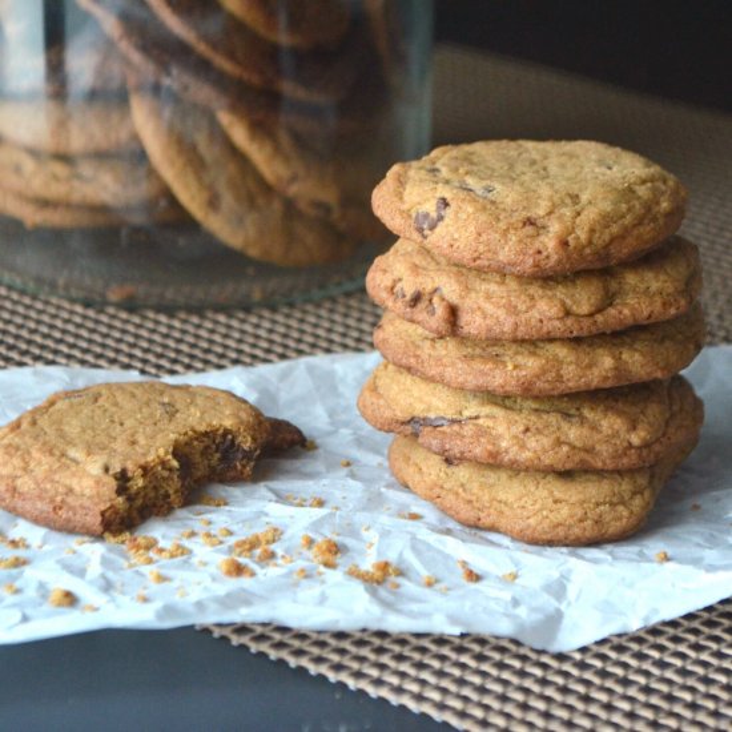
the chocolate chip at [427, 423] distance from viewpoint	51.9 cm
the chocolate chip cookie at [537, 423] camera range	51.1 cm
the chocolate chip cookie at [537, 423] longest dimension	7.4 cm
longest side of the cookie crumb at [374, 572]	1.1 cm
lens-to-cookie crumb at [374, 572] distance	49.9 cm
